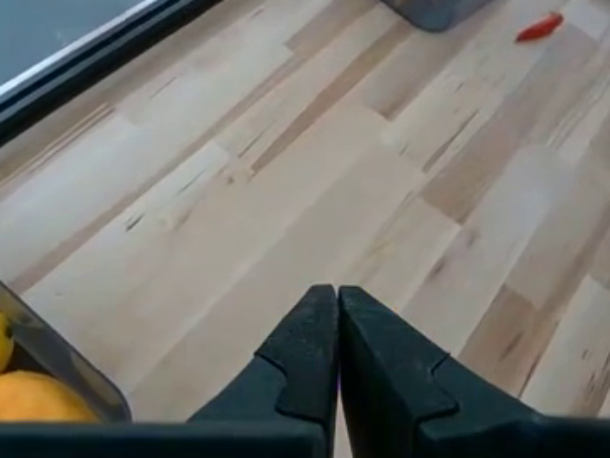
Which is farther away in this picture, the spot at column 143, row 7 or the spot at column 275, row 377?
The spot at column 143, row 7
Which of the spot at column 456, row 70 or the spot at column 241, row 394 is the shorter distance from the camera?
The spot at column 241, row 394
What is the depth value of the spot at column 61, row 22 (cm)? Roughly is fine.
~163 centimeters
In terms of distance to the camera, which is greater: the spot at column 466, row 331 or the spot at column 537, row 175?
The spot at column 537, row 175
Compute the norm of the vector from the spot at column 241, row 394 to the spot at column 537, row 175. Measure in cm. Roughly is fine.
~42 centimeters
